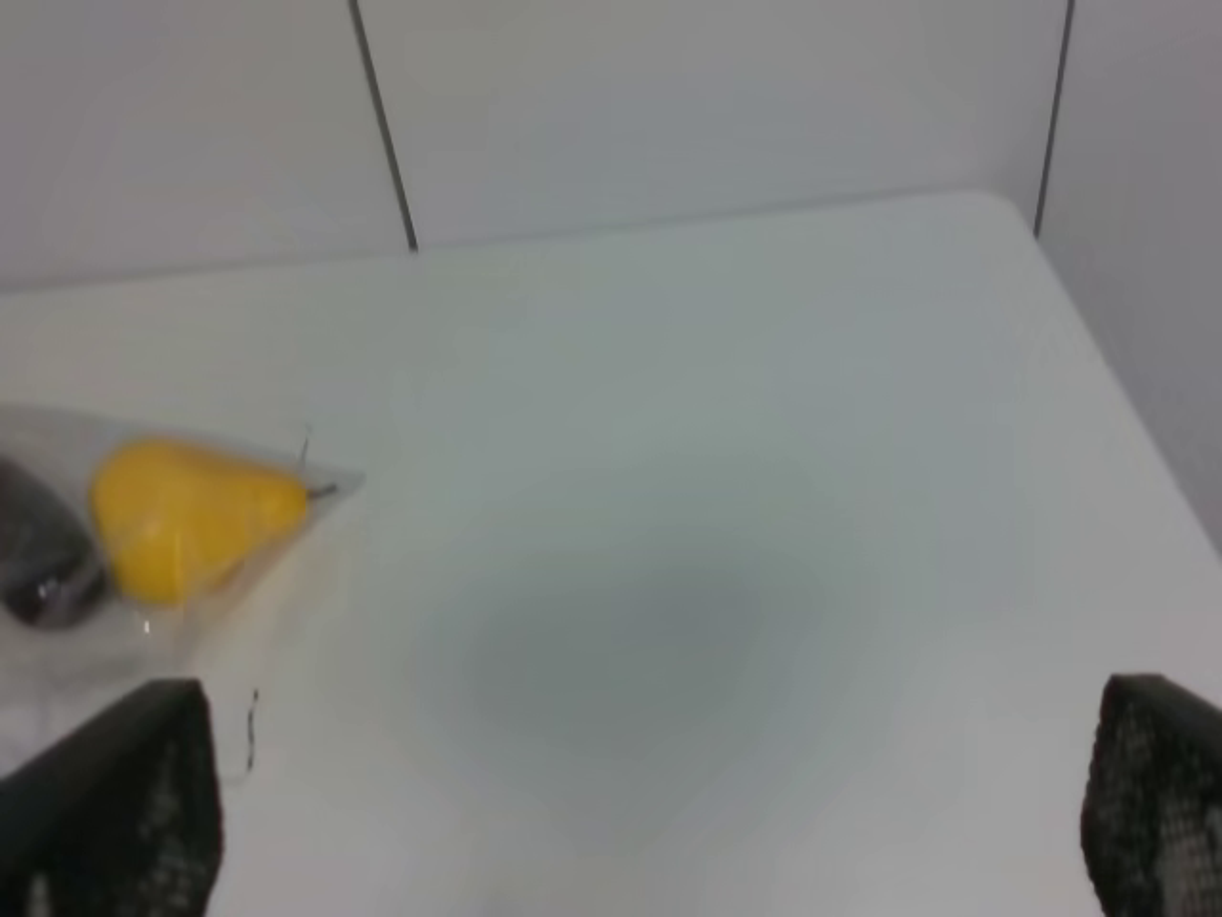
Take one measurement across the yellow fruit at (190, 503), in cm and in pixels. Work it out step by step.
Real size ~ 7.1 cm
Opposite edges: (148, 438), (234, 569)
Size in the image = sqrt((234 - 148)**2 + (569 - 438)**2) = 157 px
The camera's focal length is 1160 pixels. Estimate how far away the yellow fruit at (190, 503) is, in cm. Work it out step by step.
Depth = focal length * real size / size in the image = 1160 * 7.1 / 157 = 52.5 cm
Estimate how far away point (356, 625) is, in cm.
51.0
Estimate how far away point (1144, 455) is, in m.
0.541
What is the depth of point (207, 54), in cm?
63.3
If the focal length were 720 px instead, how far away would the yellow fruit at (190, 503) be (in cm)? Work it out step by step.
Depth = focal length * real size / size in the image = 720 * 7.1 / 157 = 32.6 cm
